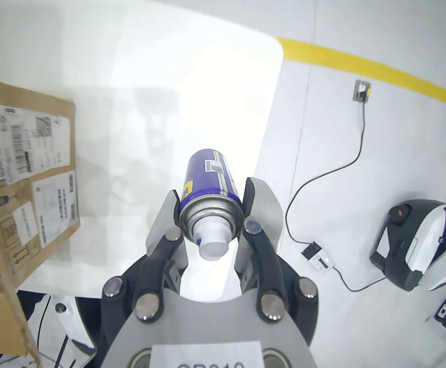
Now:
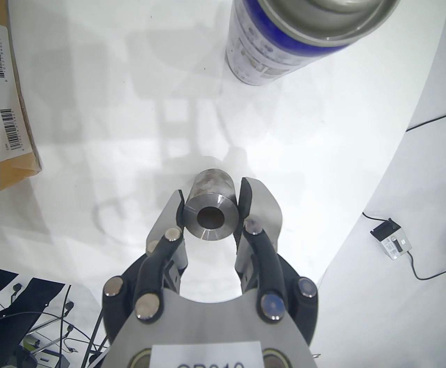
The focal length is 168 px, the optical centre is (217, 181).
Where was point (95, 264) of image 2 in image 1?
[97, 279]
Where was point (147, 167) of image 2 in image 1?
[136, 225]
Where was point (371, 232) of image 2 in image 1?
[302, 253]
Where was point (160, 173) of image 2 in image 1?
[142, 228]
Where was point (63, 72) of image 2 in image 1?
[102, 188]
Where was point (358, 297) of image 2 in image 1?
hidden
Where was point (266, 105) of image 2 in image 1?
hidden
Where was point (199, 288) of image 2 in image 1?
hidden
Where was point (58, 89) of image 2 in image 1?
[98, 194]
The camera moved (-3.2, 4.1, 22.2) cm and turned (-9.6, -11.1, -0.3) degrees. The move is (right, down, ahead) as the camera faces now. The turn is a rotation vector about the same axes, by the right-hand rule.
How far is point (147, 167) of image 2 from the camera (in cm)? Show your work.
Match in image 1: (136, 225)
Lens distortion: small
Corrected for the turn = (136, 225) rotated by (9.6, 11.1, 0.3) degrees = (175, 194)
Shift in x = 175 - 147 = 28 px
Pixels from centre = 175 - 217 = -42 px
Depth = (focal length * move right - pixels from centre * move ahead) / shift = (168 * (-3.2) - (-42) * 22.2) / 28 = (-537.6 - (-932.4)) / 28 = 394.8 / 28 = 14.1 cm
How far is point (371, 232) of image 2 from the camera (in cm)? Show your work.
Match in image 1: (302, 253)
Lens distortion: too large to triangulate
Depth by eye ≈ 83.0 cm
